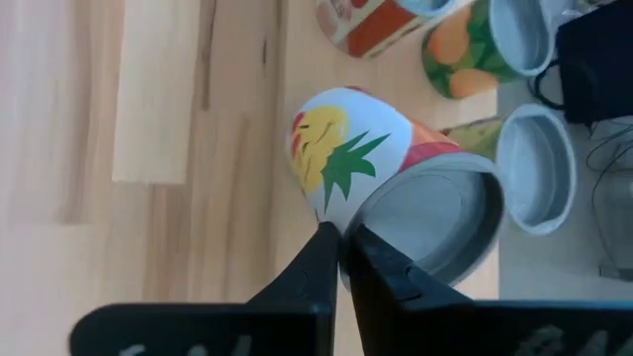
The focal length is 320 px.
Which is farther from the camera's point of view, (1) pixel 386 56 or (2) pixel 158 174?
(1) pixel 386 56

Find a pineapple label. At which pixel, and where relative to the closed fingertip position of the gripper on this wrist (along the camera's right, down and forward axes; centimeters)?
[345,153], offset (0.1, -2.8, 0.6)

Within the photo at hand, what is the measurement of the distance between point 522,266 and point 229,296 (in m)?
1.948

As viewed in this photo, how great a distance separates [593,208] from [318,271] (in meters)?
2.699

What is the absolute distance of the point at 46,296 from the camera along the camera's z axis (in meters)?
0.174

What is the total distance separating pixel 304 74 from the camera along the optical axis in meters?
0.200

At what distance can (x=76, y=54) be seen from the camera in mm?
187

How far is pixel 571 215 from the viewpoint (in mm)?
1946

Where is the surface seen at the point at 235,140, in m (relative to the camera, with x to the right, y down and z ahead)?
(-0.054, -0.028, 0.224)

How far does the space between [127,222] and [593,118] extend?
2399 mm

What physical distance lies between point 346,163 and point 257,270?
0.463 ft

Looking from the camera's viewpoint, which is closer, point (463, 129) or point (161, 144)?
point (463, 129)

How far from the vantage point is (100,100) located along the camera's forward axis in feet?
0.625

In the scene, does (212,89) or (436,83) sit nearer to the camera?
(212,89)

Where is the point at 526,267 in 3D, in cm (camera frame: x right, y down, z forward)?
(115.5, 47.0, 172.8)

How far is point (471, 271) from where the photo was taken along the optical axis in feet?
0.419

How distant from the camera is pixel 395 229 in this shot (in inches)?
5.00

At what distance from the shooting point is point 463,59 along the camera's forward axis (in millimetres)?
215
